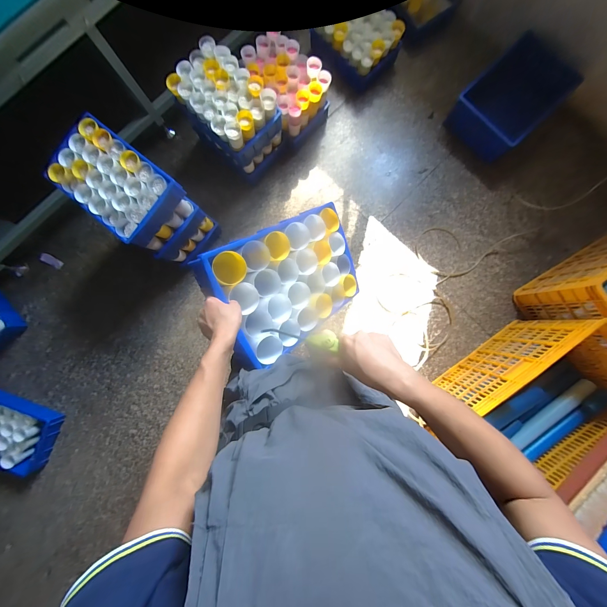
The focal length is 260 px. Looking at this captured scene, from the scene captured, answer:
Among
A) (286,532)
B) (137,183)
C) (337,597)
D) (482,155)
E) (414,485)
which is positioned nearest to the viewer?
(337,597)

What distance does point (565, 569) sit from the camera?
199mm

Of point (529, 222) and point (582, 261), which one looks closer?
point (582, 261)

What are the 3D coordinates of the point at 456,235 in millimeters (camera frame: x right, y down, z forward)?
(751, -334, 1280)

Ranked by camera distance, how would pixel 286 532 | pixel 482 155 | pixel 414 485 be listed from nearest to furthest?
1. pixel 286 532
2. pixel 414 485
3. pixel 482 155

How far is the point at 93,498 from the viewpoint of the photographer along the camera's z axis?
1242 millimetres

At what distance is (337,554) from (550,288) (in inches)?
55.03

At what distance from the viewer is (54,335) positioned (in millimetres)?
1296

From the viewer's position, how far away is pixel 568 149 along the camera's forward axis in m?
1.111

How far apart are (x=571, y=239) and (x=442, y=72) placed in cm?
99.9

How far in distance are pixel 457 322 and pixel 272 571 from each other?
4.482ft

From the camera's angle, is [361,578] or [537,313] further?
[537,313]

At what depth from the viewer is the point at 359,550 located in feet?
0.552

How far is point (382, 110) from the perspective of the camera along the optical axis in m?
1.316

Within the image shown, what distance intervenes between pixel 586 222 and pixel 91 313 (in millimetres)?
2399

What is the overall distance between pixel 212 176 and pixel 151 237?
0.537 metres

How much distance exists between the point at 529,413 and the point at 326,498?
1.283m

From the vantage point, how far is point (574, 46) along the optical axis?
3.507ft

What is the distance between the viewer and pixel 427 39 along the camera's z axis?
1246 mm

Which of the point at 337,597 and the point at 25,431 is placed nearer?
the point at 337,597

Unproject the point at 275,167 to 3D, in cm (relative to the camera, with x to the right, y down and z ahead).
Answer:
(-13.8, -67.3, 129.4)

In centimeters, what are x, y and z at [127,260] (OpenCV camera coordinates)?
(-88.6, -21.9, 131.7)

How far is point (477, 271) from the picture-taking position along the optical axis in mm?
1276
